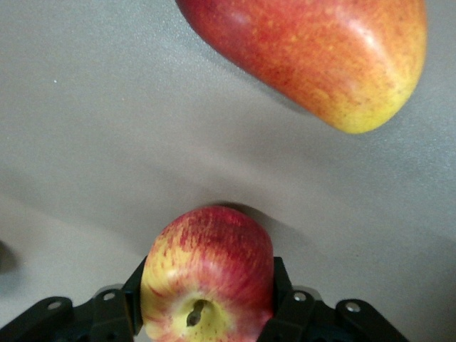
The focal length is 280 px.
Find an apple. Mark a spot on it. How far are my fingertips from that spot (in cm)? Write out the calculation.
Where the fingertips would meet: at (212, 278), depth ≈ 16.4 cm
Apple: at (208, 278), depth ≈ 11.5 cm
Forward = object depth - fingertip depth = 11.5 - 16.4 = -4.9 cm
Right of the fingertips ≈ 0.1 cm
Down from the fingertips ≈ -1.9 cm
Straight-line distance = sqrt(forward^2 + right^2 + down^2) = sqrt((-4.9)^2 + 0.1^2 + (-1.9)^2) = 5.3 cm
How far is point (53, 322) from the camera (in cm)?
9.7
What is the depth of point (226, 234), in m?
0.129
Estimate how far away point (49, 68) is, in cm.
15.8
